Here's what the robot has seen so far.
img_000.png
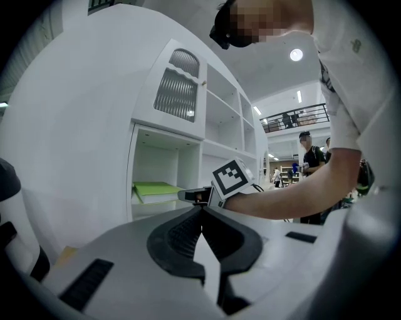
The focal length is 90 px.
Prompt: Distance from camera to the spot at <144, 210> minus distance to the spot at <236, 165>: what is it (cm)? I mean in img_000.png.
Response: 27.6 centimetres

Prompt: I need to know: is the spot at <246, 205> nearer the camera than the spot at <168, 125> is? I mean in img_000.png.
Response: yes

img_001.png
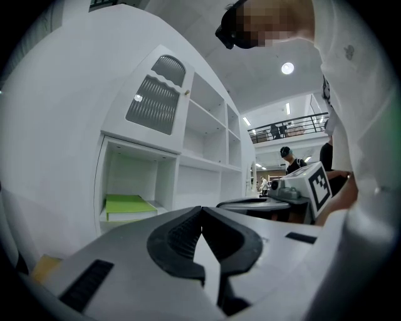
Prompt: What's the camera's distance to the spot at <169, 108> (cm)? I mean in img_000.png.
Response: 32.8 centimetres

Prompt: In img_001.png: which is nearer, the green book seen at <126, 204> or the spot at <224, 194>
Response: the green book seen at <126, 204>

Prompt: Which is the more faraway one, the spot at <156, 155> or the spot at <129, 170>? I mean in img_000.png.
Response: the spot at <156, 155>

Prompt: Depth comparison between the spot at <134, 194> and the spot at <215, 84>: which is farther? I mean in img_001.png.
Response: the spot at <215, 84>

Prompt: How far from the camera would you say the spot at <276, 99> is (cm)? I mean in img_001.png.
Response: 371.0 centimetres

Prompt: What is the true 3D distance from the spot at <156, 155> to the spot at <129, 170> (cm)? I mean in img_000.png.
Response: 29.4 centimetres

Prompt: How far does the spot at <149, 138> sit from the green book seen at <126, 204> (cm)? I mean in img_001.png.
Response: 26.4 centimetres

